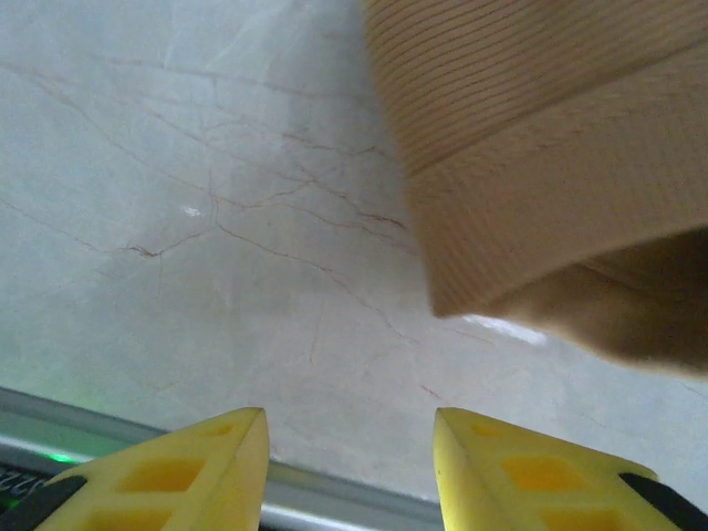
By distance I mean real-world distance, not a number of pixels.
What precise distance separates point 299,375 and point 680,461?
128mm

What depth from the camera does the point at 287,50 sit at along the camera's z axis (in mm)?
90

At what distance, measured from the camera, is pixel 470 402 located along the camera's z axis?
0.421ft

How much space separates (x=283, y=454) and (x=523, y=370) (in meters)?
0.077

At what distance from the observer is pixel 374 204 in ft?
0.339

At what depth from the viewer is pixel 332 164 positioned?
0.099 metres

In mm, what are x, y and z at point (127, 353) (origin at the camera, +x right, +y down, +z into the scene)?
(-60, 24, 118)

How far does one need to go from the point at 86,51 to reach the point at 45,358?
0.081 meters

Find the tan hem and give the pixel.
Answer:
[553, 188]

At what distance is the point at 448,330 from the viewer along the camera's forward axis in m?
0.118

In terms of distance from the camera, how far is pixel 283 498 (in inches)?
5.49

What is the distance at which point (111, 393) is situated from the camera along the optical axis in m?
0.123

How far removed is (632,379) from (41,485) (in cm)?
18.4

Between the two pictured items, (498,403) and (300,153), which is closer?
(300,153)

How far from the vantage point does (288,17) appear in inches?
3.44

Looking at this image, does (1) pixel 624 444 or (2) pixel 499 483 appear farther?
(1) pixel 624 444

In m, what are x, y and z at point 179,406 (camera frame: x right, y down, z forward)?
(-0.049, 0.041, 0.126)
